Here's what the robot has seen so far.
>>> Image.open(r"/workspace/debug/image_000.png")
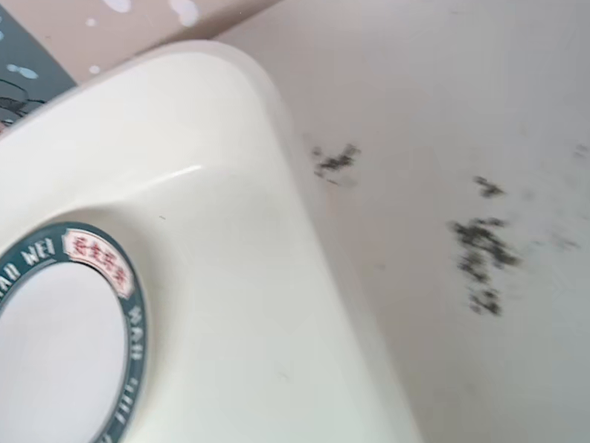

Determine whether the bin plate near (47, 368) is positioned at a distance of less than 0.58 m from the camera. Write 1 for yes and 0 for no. 1
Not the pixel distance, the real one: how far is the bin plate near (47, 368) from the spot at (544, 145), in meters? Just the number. 0.312
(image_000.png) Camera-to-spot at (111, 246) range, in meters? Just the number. 0.314
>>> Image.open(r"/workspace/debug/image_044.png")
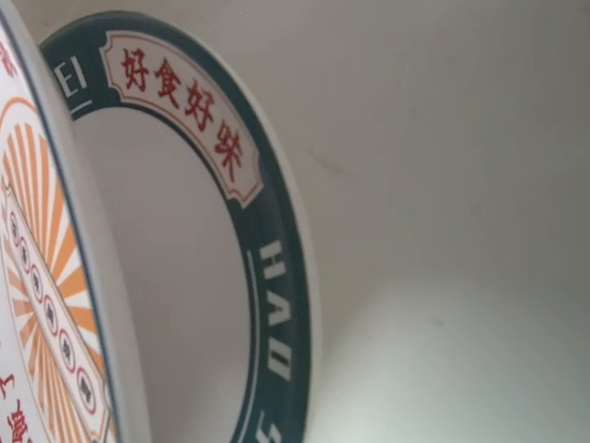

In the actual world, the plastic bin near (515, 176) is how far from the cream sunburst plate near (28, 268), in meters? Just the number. 0.133
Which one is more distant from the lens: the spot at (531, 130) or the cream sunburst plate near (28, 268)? cream sunburst plate near (28, 268)
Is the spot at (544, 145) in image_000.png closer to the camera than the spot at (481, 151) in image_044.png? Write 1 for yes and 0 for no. 0
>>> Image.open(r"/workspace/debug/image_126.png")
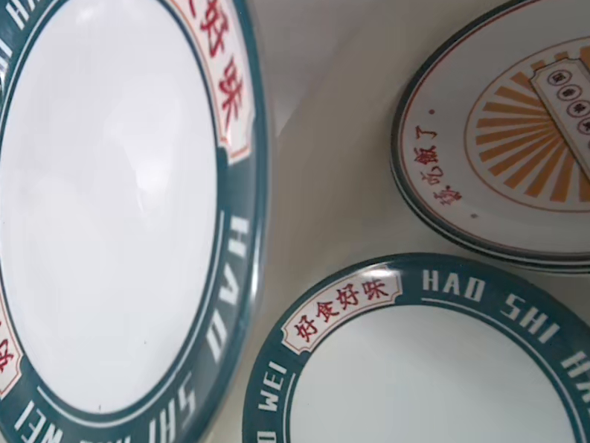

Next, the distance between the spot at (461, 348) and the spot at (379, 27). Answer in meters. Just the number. 0.193
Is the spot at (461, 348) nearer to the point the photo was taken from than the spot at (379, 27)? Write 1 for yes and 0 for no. 1
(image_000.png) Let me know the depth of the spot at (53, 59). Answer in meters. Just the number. 0.387
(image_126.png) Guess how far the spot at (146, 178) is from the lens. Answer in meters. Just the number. 0.147
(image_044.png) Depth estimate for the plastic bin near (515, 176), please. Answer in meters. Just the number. 0.121
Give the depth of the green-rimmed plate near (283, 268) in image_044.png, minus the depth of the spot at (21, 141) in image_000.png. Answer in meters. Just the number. -0.184
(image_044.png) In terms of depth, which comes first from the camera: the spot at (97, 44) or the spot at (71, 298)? spot at (71, 298)
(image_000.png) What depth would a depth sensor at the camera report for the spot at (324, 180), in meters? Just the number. 0.322
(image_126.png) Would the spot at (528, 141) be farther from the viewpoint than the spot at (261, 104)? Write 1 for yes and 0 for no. 1
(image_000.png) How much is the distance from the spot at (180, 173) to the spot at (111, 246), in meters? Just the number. 0.067
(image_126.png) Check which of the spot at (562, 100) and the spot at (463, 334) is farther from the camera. spot at (562, 100)
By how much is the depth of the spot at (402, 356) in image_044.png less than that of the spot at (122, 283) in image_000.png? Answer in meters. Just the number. 0.178
